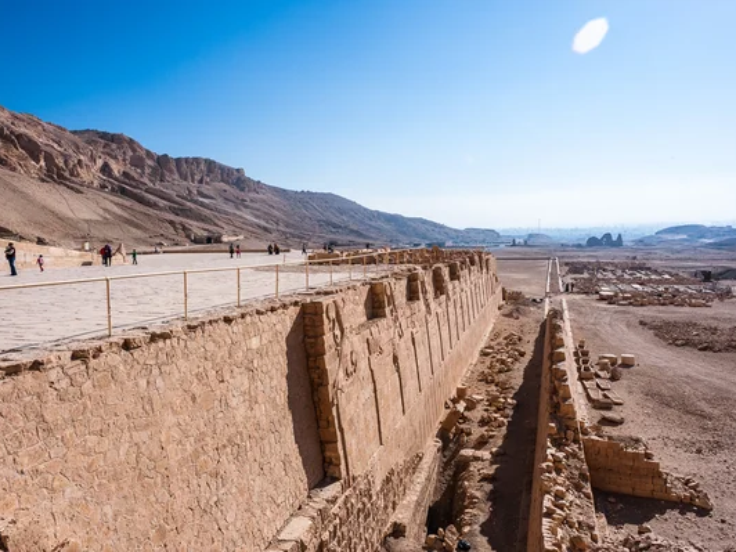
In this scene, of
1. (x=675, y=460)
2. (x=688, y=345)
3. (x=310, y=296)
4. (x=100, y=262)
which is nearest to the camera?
(x=310, y=296)

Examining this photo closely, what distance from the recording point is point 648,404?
20.4 m

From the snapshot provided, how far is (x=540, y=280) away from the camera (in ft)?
264

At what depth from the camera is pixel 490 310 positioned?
36.0 meters

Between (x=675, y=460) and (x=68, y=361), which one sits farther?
(x=675, y=460)

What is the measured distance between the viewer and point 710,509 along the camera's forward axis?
12500mm

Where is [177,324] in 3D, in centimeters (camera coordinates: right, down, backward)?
(-250, 64, -678)

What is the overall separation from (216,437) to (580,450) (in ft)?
28.9

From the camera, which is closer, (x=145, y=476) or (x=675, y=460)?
(x=145, y=476)

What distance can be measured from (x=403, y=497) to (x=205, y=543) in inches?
267

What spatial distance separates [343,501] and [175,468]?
3688 millimetres

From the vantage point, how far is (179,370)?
6332 millimetres

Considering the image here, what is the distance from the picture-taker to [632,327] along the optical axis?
128 ft

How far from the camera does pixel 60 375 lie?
15.8 ft

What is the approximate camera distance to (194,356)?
6632 mm

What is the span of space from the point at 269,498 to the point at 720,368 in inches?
1066

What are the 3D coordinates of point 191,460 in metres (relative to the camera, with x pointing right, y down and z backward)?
(-2.13, 2.22, -6.23)

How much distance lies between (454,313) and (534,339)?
1240cm

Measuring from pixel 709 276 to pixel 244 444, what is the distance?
285 ft

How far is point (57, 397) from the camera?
4748mm

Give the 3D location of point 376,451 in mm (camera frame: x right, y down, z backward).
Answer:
(182, 3656, -10853)

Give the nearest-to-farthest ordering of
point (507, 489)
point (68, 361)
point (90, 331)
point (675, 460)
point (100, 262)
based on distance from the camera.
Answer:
point (68, 361), point (90, 331), point (507, 489), point (675, 460), point (100, 262)

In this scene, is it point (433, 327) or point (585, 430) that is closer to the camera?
point (585, 430)
